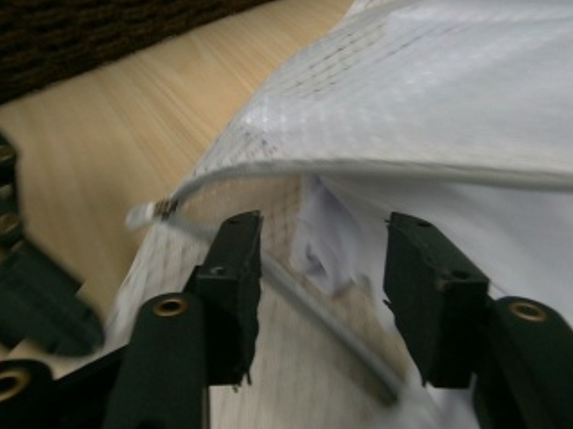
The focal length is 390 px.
The camera's distance to point <295, 210> comes out to 17.6 centimetres.
The camera's distance to point <203, 289> comes out to 7.1 centimetres.
The camera's distance to point <115, 140> comes out to 22.4 centimetres.
The camera's distance to point <70, 307> comes out to 12.1 centimetres.
The camera's distance to point <239, 225> comes out to 9.3 centimetres.
The camera's distance to point <18, 126> comes out to 23.5 centimetres.
The depth at point <18, 70> is 23.6 centimetres.
Going straight from point <70, 307> to point <239, 225> covers 6.8 centimetres.
